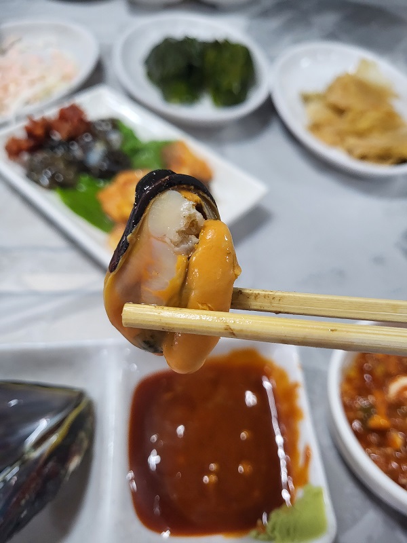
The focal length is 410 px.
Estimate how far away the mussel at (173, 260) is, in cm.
12.4
